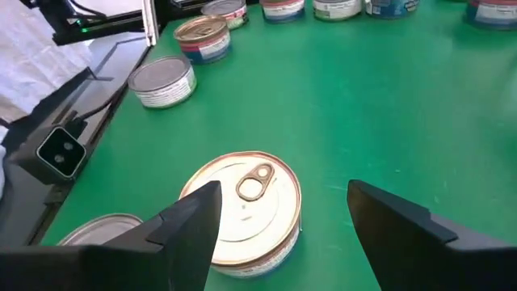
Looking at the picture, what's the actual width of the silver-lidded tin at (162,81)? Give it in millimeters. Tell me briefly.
Close to 79 millimetres.
